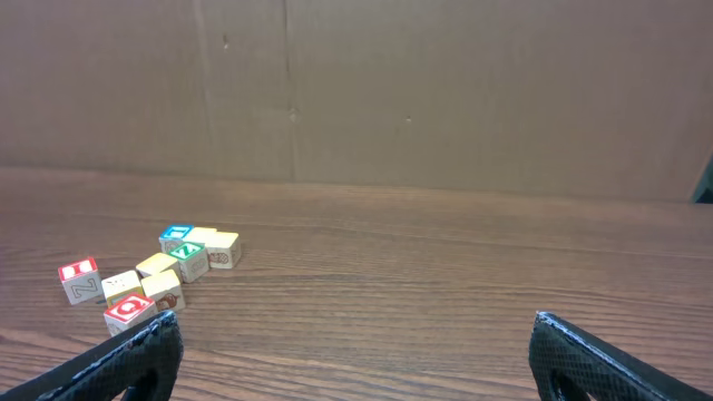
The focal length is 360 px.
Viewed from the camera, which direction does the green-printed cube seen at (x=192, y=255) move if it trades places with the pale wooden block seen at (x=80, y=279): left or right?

Left.

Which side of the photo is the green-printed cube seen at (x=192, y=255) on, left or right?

Left.

